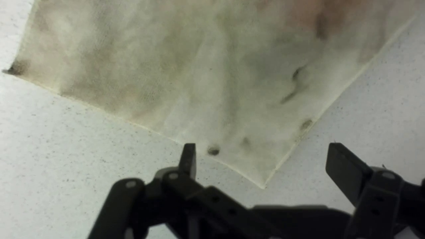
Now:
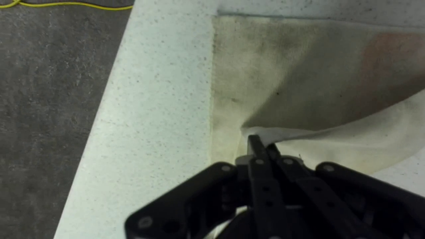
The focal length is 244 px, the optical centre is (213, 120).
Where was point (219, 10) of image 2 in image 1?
out of view
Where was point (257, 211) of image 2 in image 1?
on the gripper
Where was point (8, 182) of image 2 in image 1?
out of view
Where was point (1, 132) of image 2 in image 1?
out of view
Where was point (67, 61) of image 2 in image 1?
out of view
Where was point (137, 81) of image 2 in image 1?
out of view
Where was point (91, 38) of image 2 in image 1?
out of view
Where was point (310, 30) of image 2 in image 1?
out of view
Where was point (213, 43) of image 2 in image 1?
out of view
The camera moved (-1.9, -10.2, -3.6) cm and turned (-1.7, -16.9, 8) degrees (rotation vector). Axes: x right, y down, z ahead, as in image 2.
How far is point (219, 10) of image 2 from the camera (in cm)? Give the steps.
Match in image 1: out of view, so can't triangulate
Depth ≈ 18.9 cm
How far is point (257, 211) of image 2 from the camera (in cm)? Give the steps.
Match in image 1: it moves with the camera, so can't triangulate
Depth ≈ 8.4 cm
